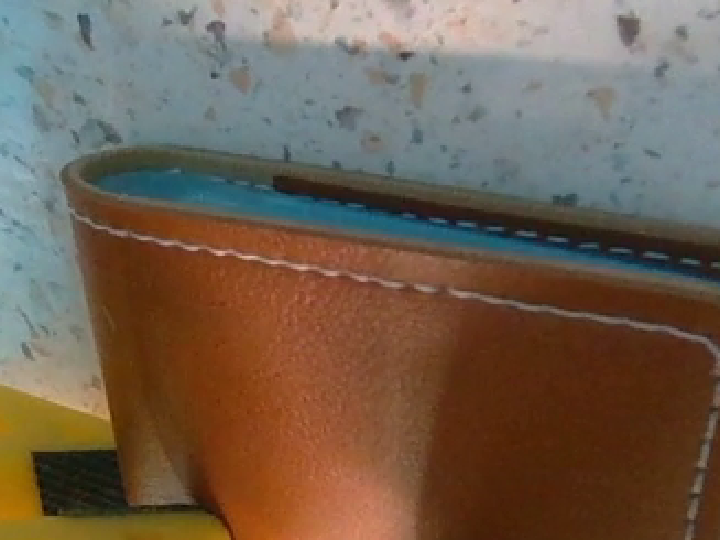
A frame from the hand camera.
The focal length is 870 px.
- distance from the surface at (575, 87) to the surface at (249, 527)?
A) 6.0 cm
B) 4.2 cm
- A
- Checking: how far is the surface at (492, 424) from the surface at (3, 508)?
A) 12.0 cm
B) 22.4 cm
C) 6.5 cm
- C
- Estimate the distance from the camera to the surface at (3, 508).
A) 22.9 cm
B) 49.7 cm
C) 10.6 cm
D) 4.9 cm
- C
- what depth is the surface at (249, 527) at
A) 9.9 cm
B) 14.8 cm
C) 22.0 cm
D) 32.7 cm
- A
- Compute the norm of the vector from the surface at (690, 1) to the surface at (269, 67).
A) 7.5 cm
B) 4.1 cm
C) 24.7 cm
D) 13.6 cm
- B
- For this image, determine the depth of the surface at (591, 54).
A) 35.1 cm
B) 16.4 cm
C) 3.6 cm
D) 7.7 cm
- D
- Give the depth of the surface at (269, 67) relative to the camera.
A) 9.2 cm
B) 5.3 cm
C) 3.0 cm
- A
